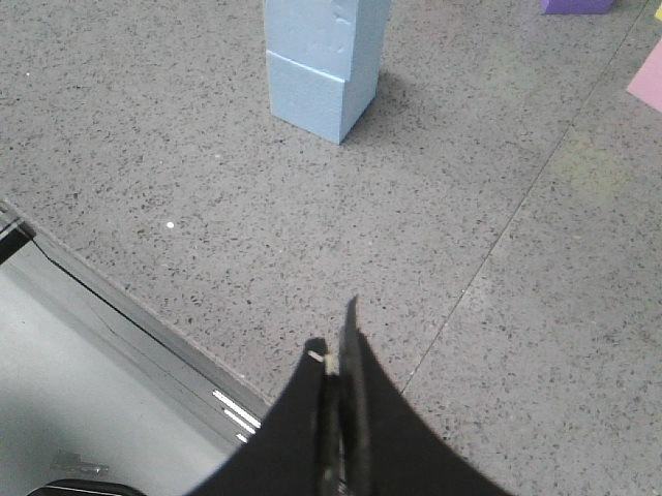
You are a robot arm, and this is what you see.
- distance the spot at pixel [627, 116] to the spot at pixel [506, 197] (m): 0.138
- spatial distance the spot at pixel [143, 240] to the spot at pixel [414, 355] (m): 0.181
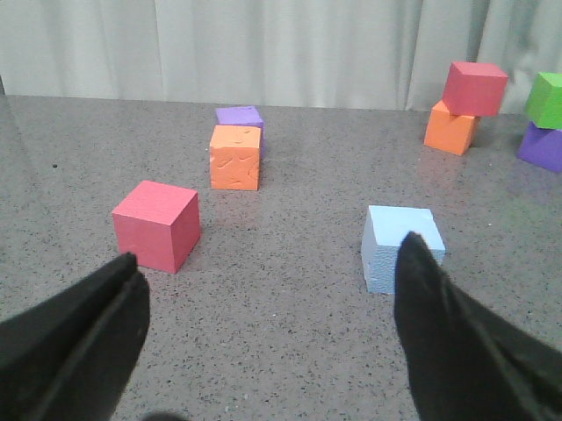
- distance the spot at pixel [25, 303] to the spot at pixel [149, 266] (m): 0.108
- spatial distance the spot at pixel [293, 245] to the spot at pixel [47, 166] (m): 0.362
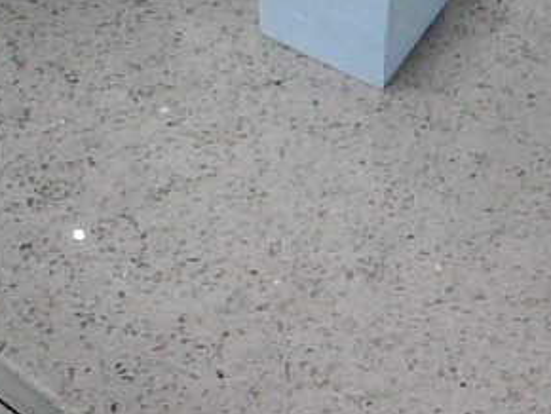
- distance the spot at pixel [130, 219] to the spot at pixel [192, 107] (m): 0.056
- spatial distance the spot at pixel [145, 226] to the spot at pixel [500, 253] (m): 0.130
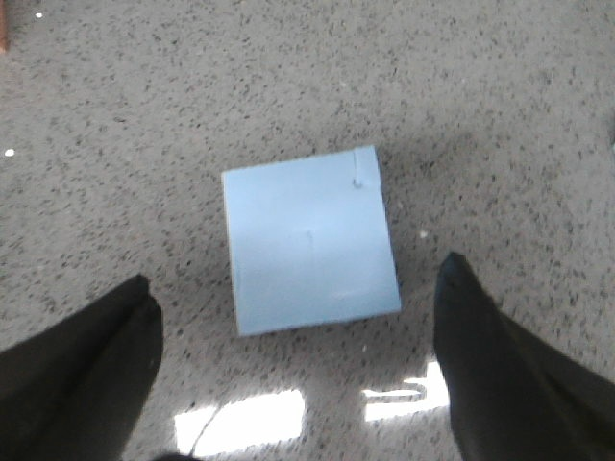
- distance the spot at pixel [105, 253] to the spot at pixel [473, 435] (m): 0.198
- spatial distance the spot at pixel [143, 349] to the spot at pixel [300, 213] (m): 0.087
